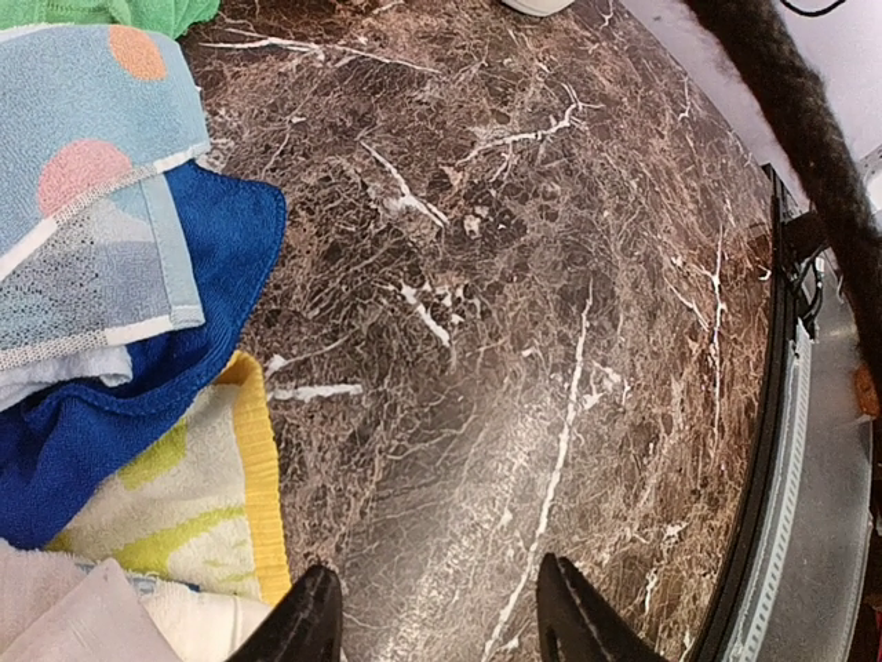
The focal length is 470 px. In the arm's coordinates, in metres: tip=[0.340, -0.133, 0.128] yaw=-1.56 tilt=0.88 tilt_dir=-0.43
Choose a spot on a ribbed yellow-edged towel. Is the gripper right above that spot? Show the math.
Ribbed yellow-edged towel: pixel (190, 513)
Spot straight below the gripper: (319, 540)
Error right in the image ~ -0.056 m
Error up in the image ~ 0.010 m
Image right, in the arm's axes = (cos(yaw), sin(yaw)) = (cos(-1.56), sin(-1.56)) = (0.011, -1.000)
Image up, in the arm's axes = (-sin(yaw), cos(yaw)) = (1.000, 0.011)
Move = error right * image right + error up * image up = -0.056 * (0.011, -1.000) + 0.010 * (1.000, 0.011) = (0.009, 0.056) m
Goal = tip + move = (0.340, -0.133) + (0.009, 0.056) = (0.349, -0.077) m
Length of the move = sqrt(0.009**2 + 0.056**2) = 0.057 m
Lined up (within 0.02 m)? 0.057 >= 0.02, so no
